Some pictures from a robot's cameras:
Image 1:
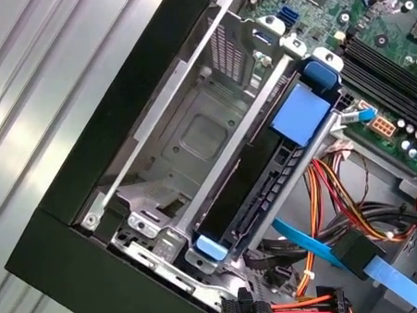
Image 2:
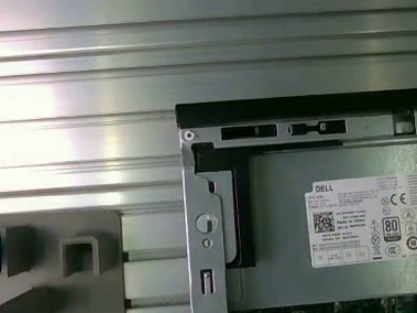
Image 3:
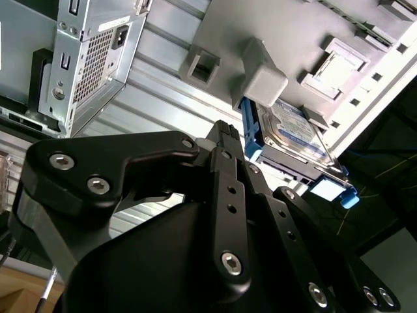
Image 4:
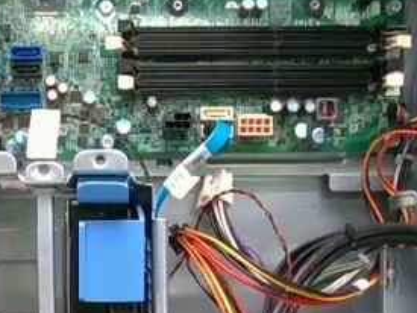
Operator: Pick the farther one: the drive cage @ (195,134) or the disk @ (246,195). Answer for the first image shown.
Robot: The drive cage is more distant.
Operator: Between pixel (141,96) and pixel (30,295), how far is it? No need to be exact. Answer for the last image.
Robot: Just about 13 centimetres.
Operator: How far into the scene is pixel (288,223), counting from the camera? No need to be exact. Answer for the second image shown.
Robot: 22 centimetres.
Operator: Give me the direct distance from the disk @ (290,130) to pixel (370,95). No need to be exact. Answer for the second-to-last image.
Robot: Best guess: 17 centimetres.
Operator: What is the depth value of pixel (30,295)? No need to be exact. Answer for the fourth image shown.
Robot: Maybe 33 centimetres.
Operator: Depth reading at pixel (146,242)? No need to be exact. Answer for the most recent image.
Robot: About 20 centimetres.
